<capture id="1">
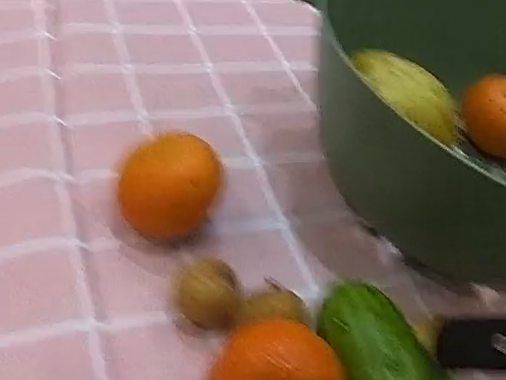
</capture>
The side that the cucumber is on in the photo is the right.
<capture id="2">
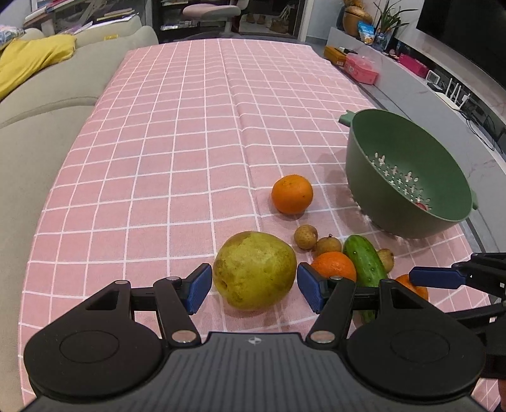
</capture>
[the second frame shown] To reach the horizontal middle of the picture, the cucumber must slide left.
